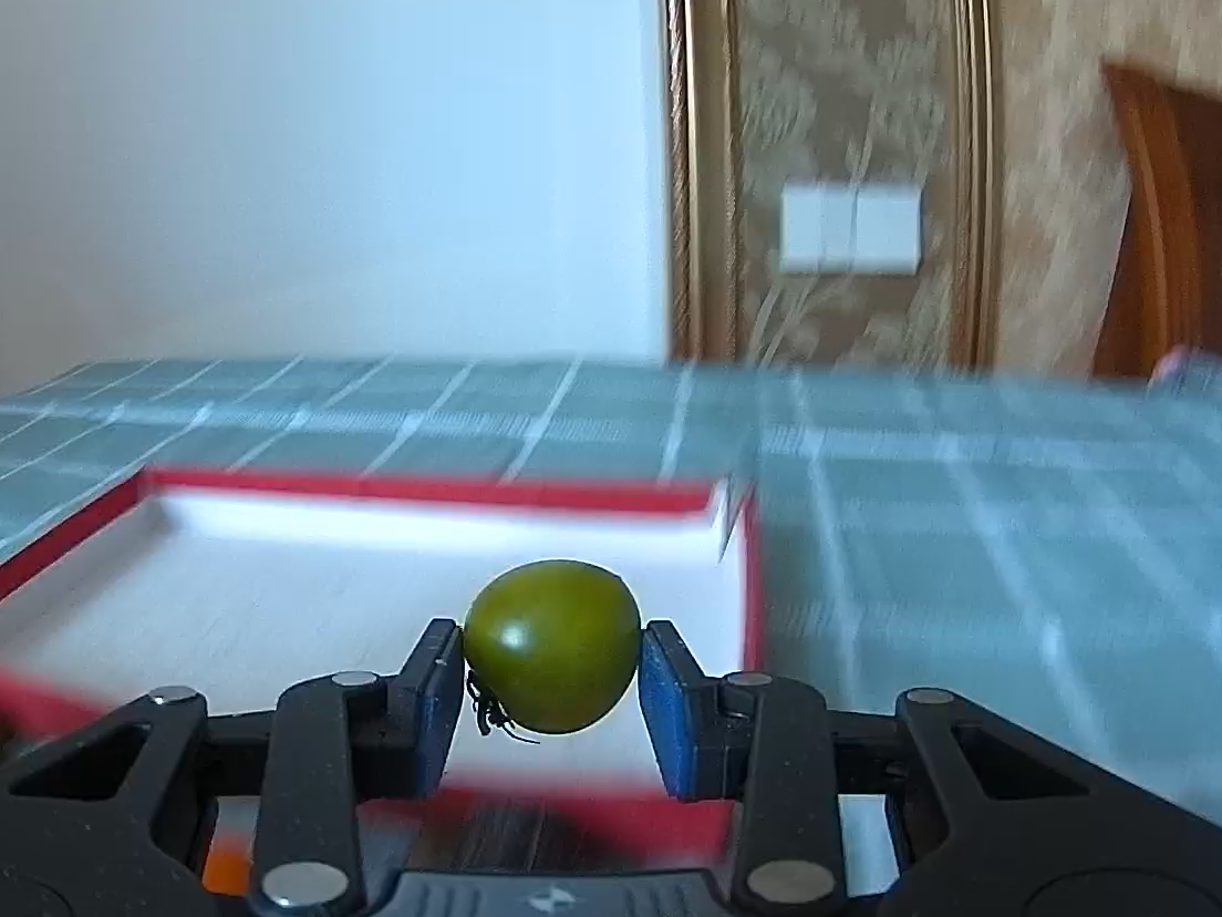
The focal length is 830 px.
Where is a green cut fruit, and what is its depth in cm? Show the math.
Pixel: (555, 626)
Edges: (551, 560), (551, 733)
Size in the image = 733 - 560 = 173 px
Real size ≈ 3.0 cm
Distance from the camera = focal length × real size / size in the image = 830 × 3.0 / 173 = 14.4 cm
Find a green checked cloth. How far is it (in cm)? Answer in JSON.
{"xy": [1034, 552], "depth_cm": 35.8}
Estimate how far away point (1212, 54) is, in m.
0.847
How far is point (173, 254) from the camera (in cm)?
91.3
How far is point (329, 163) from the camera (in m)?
0.890
